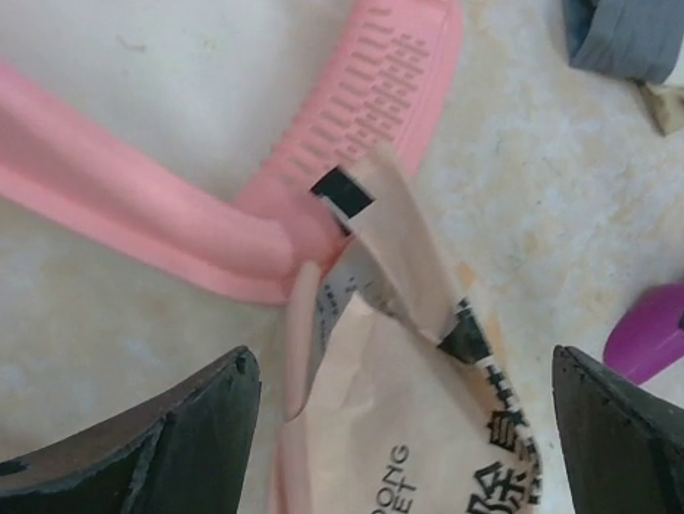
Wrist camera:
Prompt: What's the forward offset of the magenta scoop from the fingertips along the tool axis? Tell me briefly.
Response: Roughly 19.3 centimetres.

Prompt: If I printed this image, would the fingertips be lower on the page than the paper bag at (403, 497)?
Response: No.

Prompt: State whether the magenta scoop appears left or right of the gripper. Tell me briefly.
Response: From what I can see, right.

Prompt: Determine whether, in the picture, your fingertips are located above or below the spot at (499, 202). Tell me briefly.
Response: The fingertips appear below the spot at (499, 202) in the picture.

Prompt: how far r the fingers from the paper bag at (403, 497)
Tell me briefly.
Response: 9.2 centimetres away.

